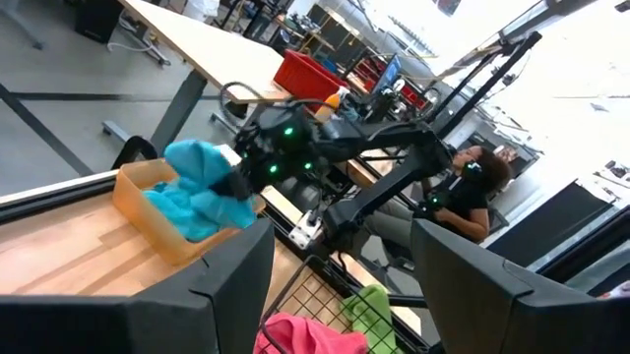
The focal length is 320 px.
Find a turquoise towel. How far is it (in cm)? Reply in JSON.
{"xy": [202, 211], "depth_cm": 53.3}
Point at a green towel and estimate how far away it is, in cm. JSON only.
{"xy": [370, 321], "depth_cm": 68.0}
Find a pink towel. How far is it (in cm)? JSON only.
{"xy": [305, 337], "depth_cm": 47.6}
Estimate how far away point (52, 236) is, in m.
0.43
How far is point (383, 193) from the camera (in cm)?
70.3
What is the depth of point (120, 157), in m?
0.64
